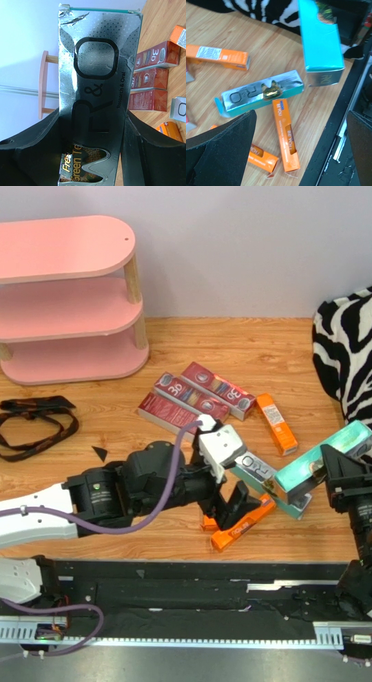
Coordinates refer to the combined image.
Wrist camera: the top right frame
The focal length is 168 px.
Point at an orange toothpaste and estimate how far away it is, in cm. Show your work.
Location: (286, 136)
Edges: (279, 99), (292, 170)
Apparent size = √((292 - 279)² + (170 - 99)²) = 72 px
Actual size ≈ 15.7 cm
Depth = focal length · actual size / apparent size = 168 · 15.7 / 72 = 36.6 cm
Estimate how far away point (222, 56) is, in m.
0.423
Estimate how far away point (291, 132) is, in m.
0.384
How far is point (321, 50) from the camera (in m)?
0.178
